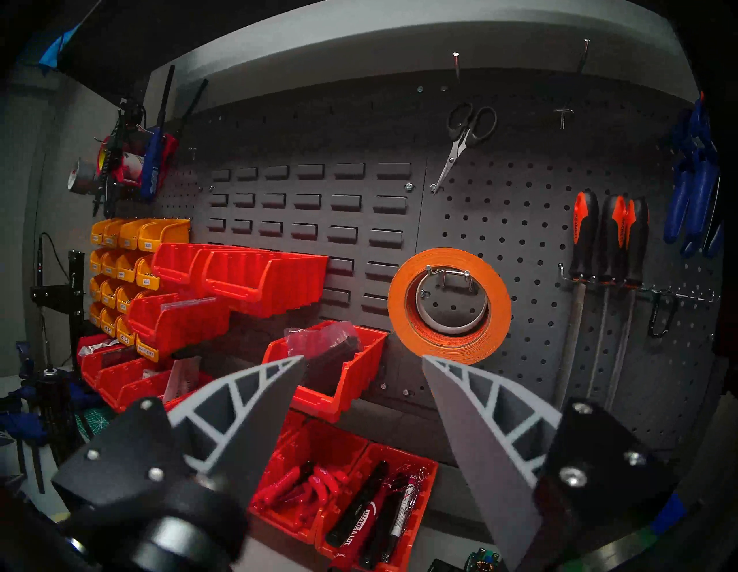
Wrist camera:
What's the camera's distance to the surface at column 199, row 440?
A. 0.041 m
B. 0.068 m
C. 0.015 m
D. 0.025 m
B
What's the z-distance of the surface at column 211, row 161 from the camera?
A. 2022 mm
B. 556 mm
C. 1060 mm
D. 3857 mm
B
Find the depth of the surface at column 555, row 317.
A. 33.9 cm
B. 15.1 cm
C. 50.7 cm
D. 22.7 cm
A
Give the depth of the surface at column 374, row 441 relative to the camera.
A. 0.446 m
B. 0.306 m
A
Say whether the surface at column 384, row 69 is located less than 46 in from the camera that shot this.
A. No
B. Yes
B
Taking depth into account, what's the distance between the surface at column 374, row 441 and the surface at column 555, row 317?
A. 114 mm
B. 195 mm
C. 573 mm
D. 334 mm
D
